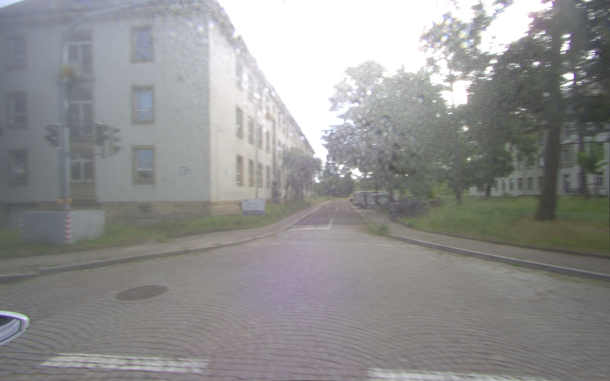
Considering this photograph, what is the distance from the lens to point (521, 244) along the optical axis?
8.70 meters

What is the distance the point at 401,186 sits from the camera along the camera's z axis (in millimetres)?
25472

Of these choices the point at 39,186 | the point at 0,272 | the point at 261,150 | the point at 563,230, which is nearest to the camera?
the point at 0,272

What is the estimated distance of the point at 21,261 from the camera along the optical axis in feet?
23.8

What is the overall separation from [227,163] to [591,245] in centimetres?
1821

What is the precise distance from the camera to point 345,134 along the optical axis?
2610 cm

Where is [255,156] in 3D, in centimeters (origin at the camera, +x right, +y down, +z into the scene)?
(-440, -343, 2760)

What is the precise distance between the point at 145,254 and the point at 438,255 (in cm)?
764

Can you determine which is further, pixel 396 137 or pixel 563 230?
pixel 396 137

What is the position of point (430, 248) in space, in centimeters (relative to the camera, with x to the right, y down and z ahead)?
(375, 150, 933)

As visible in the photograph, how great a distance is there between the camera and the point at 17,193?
64.9 ft

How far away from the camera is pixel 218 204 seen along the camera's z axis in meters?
19.3

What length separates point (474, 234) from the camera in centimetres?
1045

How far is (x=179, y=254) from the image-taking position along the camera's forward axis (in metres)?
8.70

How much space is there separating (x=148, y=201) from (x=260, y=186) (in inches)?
452

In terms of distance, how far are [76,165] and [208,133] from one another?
9.97m

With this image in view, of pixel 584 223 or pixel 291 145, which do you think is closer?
pixel 584 223

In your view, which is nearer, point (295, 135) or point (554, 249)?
point (554, 249)

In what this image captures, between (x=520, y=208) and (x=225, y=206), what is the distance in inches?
687

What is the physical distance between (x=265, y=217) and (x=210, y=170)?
4.39 metres

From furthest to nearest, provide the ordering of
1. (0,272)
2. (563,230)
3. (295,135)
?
(295,135) > (563,230) > (0,272)

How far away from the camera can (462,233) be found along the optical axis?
1073cm

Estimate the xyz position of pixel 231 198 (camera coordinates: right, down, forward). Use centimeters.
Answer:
(-512, 14, 2153)
